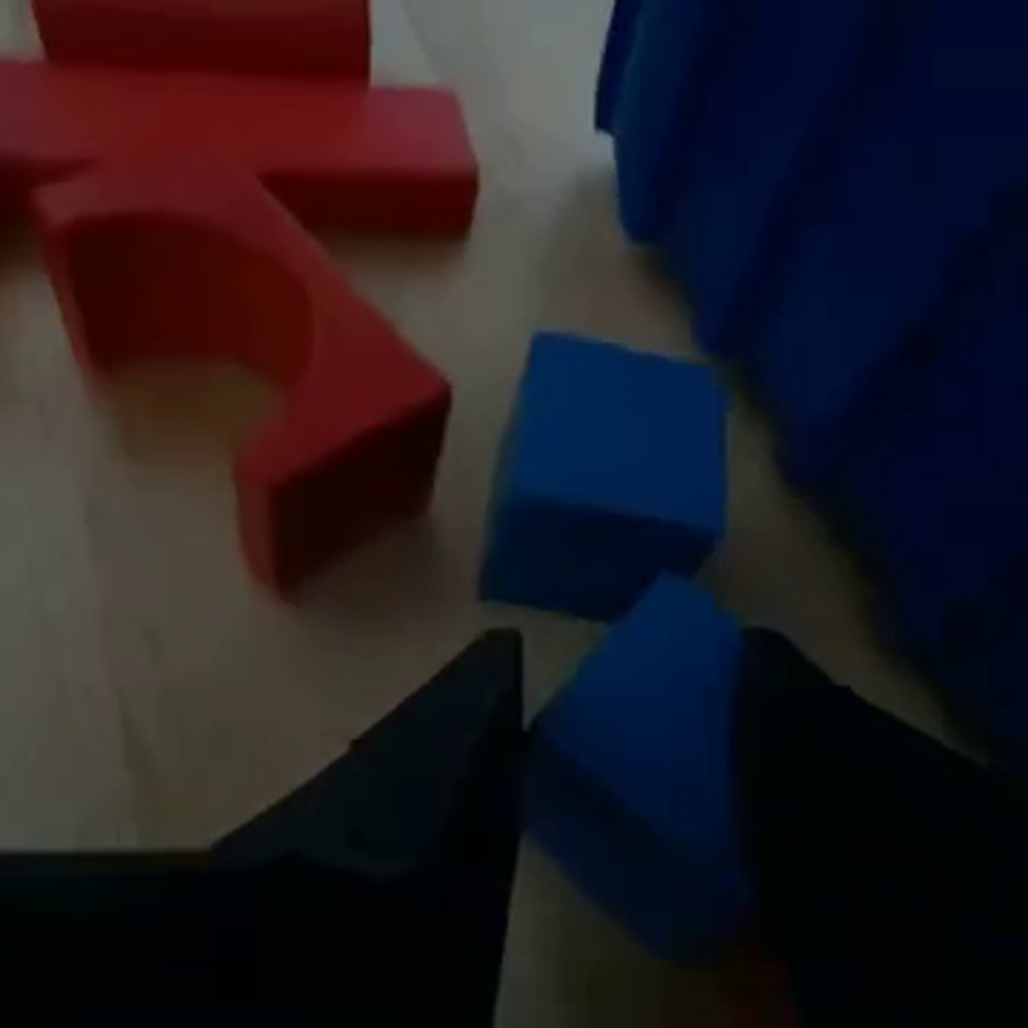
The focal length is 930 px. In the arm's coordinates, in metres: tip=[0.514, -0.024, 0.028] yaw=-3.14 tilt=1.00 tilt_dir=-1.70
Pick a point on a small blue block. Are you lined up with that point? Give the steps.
Small blue block: at (635, 749)
Going straight down, the gripper lands at: (624, 678)
Gap right in the picture ≈ 0.001 m
Gap up in the picture ≈ -0.009 m
Picture right, in the arm's axes = (cos(yaw), sin(yaw)) = (cos(-3.14), sin(-3.14)) = (-1.000, -0.002)
Picture up, in the arm's axes = (-sin(yaw), cos(yaw)) = (0.002, -1.000)
Move = gap right × picture right + gap up × picture up = 0.001 × (-1.000, -0.002) + (-0.009) × (0.002, -1.000) = (-0.001, 0.009) m
Goal = tip + move = (0.514, -0.024) + (-0.001, 0.009) = (0.513, -0.015) m
Distance to move = √((-0.001)² + 0.009²) = 0.009 m
Lined up (within 0.02 m)? 0.009 < 0.02, so yes
